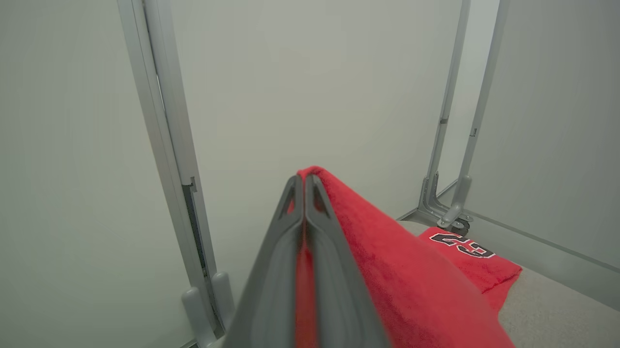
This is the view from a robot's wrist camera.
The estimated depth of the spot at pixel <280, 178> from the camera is 60.0 cm.
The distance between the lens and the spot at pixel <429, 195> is 114.2 cm.
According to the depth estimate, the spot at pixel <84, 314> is 40.8 cm from the camera.
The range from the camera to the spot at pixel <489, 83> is 73.9 cm.
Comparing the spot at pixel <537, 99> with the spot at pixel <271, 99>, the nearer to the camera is the spot at pixel <271, 99>.
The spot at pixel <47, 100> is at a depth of 30.3 cm.
